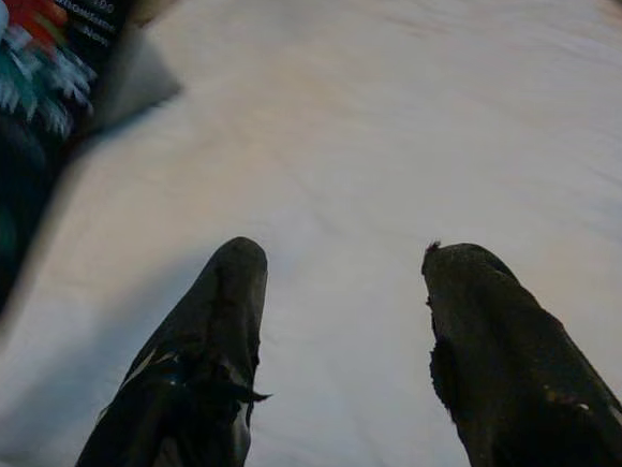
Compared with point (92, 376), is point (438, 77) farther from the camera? Yes
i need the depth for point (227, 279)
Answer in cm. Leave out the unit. 8.2
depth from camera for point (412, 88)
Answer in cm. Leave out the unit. 45.7
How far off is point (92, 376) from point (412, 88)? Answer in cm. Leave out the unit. 39.5
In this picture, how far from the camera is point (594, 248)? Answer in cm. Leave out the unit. 28.2
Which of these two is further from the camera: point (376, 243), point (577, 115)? point (577, 115)
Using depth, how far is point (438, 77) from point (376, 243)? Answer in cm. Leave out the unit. 24.7
